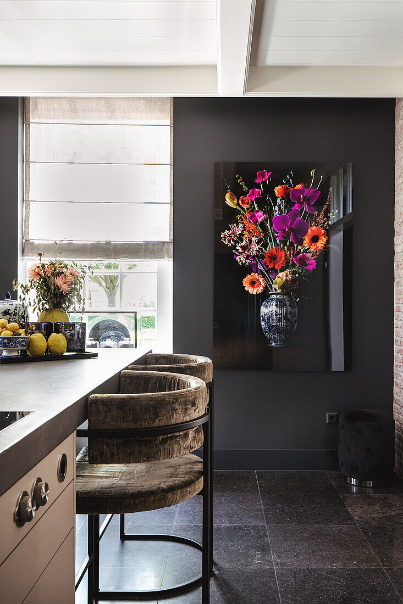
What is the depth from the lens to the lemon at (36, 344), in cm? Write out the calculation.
Edges: (37, 333), (37, 356)
Real span across the view ~ 10.4 cm
Span in pixels = 356 - 333 = 23 px
Focal length ~ 460 px
Distance = focal length * real span / span in pixels = 460 * 10.4 / 23 = 208.0 cm
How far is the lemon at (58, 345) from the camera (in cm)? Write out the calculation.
Edges: (56, 332), (56, 355)
Real span across the view ~ 10.4 cm
Span in pixels = 355 - 332 = 23 px
Distance = focal length * real span / span in pixels = 460 * 10.4 / 23 = 208.0 cm
